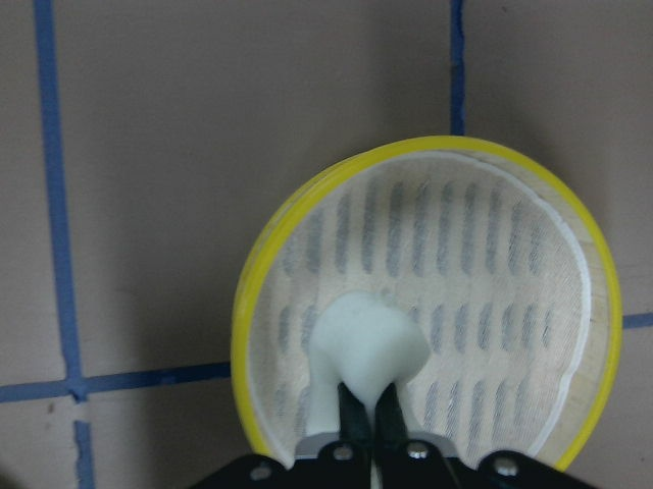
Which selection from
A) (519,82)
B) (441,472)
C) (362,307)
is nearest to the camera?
(441,472)

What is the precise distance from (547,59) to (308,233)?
202mm

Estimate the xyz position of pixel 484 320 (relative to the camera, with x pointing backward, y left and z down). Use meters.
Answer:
(-0.286, -0.094, 0.045)

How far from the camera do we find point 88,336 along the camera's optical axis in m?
0.28

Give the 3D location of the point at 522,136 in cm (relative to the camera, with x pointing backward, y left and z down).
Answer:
(-31.4, -12.8, -7.3)

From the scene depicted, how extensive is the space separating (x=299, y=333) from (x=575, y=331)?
162 millimetres

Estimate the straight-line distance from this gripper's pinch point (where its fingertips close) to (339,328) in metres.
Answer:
0.03

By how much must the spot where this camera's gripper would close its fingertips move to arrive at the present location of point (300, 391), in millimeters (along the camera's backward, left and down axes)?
(-108, 29, 25)

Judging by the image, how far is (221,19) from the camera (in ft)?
0.90

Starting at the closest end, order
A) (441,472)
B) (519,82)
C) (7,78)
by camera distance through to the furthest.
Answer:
(441,472) < (7,78) < (519,82)

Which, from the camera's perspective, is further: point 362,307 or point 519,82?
point 519,82

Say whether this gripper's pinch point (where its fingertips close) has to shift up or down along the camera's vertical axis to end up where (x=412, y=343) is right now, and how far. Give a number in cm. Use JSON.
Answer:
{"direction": "up", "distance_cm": 2.3}

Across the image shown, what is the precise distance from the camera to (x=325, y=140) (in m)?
0.29

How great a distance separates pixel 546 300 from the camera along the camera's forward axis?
0.28 metres

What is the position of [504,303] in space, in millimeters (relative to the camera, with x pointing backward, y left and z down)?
(-286, -106, 34)

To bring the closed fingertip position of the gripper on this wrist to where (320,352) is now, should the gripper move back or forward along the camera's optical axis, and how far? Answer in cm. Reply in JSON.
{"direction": "forward", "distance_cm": 2.1}

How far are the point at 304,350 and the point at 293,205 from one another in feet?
0.29

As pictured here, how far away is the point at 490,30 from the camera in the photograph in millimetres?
304

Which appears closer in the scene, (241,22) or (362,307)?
(362,307)

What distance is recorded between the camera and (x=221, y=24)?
0.28 metres

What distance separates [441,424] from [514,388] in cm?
4.9

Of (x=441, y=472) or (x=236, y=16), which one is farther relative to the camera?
(x=236, y=16)

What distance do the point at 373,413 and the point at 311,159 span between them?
180mm

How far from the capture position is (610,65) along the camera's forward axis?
32.1 cm

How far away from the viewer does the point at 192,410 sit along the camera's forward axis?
292 mm

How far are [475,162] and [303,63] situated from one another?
118 millimetres

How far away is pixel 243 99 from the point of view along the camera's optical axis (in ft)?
0.92
